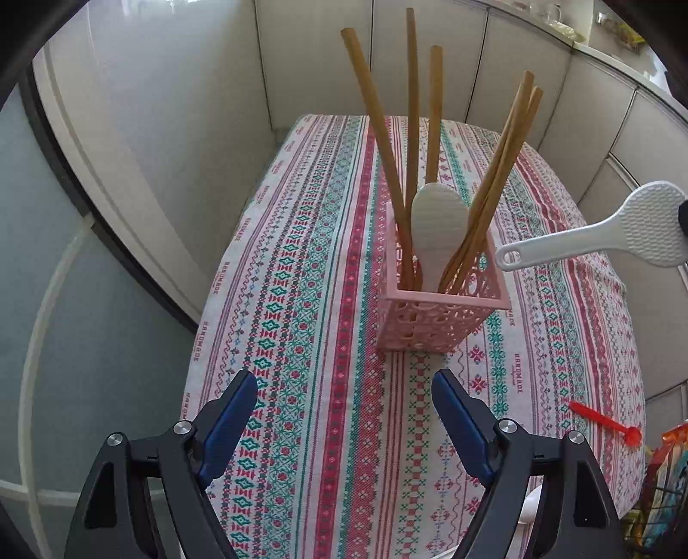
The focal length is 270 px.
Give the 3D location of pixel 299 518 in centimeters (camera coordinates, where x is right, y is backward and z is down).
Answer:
(-3.7, -15.7, 17.3)

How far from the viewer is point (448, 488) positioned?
169mm

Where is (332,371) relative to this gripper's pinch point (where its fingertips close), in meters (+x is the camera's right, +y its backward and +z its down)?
(-0.011, -0.089, 0.024)

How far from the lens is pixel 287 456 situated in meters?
0.184

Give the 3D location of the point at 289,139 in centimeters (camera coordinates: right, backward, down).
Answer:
(-10.4, -41.8, -30.1)

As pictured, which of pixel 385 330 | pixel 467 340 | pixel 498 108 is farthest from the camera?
pixel 498 108

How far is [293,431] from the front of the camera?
19.4cm

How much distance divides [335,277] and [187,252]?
0.236 meters

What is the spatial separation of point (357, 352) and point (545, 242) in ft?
0.558

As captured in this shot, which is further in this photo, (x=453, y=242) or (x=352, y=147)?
(x=352, y=147)

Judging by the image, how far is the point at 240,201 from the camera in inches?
29.72

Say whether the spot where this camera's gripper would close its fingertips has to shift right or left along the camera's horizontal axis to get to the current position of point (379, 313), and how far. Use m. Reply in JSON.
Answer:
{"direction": "right", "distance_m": 0.029}

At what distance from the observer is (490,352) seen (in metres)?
0.227

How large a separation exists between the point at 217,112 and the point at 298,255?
581 mm

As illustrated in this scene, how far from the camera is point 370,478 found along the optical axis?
17.6 centimetres

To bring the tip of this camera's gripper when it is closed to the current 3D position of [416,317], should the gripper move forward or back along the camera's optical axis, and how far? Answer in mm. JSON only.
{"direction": "forward", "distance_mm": 33}

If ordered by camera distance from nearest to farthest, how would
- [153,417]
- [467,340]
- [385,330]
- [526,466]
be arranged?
1. [526,466]
2. [385,330]
3. [467,340]
4. [153,417]

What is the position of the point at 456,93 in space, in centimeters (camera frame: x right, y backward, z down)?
(42.5, -71.4, -80.3)

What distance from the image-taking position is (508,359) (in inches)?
8.78

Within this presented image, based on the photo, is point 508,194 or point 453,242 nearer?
point 453,242

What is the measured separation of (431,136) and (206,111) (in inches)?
24.38

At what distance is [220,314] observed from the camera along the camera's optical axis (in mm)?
241

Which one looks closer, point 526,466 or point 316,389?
point 526,466

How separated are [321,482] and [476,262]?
8.21 inches

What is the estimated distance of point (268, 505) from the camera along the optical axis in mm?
161

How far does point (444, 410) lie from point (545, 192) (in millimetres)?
504

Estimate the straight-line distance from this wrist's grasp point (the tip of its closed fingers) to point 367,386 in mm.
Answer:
93
